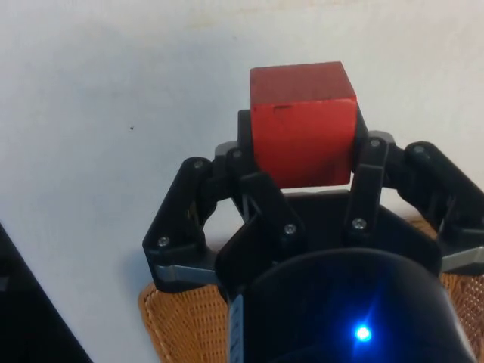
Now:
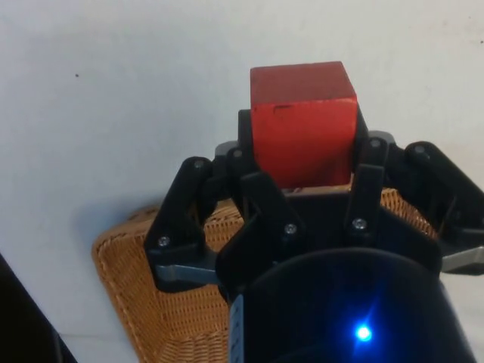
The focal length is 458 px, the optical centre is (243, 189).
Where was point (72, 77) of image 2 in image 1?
[126, 129]
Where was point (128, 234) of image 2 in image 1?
hidden
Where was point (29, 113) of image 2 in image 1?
[82, 162]
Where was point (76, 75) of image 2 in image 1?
[130, 127]
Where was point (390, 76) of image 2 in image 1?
[455, 129]
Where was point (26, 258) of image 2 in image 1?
[70, 298]
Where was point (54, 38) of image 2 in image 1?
[110, 91]
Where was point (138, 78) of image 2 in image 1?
[191, 130]
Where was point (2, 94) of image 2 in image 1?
[55, 144]
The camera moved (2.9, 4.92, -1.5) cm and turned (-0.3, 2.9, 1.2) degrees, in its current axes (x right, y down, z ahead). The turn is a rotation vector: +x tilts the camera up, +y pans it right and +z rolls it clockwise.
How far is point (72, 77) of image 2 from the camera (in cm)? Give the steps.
Same point in image 1: (126, 129)
Lens distortion: small
Without the rotation = (126, 129) rotated by (0.3, -2.9, -1.2) degrees = (100, 128)
Shift in y = 128 - 77 = 51 px
Pixels from centre = 128 - 189 = -61 px
Depth = (focal length * move down - pixels from centre * move ahead) / shift = (458 * 4.92 - (-61) * (-1.5)) / 51 = (2253.36 - 91.5) / 51 = 2161.86 / 51 = 42.4 cm
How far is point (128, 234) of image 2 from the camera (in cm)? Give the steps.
Same point in image 1: hidden, so can't triangulate
Depth by eye ≈ 46.7 cm
